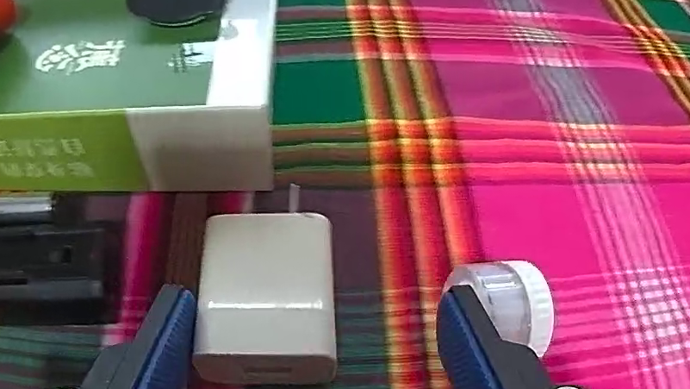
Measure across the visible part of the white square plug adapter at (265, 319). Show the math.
Actual size ≈ 4.2 cm
Edges: (265, 213), (265, 384)
Size in pixels = 384 − 213 = 171 px
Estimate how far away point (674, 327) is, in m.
0.13
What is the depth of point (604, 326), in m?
0.13
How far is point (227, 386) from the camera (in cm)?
12.3
